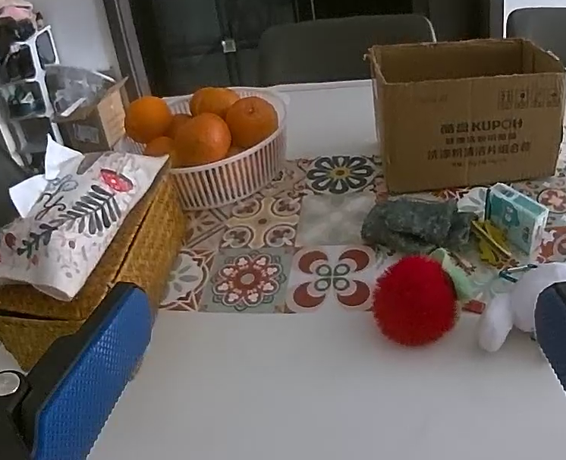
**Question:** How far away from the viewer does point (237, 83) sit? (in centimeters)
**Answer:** It's 194.2 centimeters away.

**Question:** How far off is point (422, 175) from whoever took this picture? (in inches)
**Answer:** About 22.0 inches.

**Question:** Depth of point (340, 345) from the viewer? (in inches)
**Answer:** About 16.7 inches.

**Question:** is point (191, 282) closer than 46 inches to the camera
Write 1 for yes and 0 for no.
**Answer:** 1

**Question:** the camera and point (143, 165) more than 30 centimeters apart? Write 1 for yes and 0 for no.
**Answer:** 1

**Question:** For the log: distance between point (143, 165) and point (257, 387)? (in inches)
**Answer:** About 10.4 inches, straight-line.

